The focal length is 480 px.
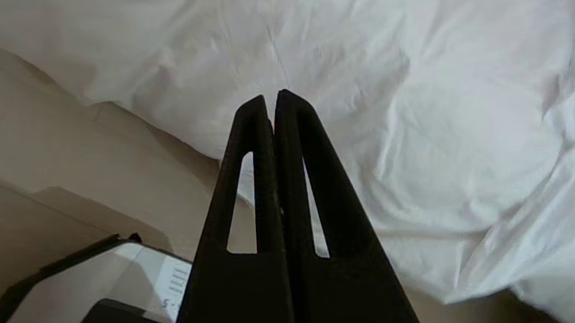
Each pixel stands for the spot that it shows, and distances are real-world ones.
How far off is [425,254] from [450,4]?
436 millimetres

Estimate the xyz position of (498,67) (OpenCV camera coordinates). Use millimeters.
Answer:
(326, -149, 778)

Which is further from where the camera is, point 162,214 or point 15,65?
point 162,214

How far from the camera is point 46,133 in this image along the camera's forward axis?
2.848 ft

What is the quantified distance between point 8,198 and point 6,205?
0.045 ft

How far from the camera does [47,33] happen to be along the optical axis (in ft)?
2.032

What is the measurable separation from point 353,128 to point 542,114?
14.15 inches

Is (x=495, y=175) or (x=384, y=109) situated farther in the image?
(x=495, y=175)

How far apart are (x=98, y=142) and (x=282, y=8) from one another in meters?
0.535

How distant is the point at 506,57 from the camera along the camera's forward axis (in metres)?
0.797

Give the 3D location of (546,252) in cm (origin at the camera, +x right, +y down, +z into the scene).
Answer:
(44.8, 15.7, 89.9)

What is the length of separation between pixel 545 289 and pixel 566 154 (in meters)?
0.484

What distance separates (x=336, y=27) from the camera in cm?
61.0

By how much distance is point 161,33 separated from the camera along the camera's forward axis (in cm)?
60.4

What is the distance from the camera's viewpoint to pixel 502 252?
2.928ft

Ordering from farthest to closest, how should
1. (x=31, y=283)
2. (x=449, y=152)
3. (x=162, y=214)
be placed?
(x=162, y=214), (x=449, y=152), (x=31, y=283)

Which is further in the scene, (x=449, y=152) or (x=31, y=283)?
(x=449, y=152)

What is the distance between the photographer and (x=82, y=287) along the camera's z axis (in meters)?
0.670

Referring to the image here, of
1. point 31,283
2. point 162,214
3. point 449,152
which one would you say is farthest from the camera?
point 162,214

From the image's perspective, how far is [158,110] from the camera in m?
0.726

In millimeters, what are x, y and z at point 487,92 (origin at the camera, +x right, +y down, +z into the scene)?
(305, -107, 768)

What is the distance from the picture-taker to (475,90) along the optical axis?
0.752 meters

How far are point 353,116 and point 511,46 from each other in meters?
0.308
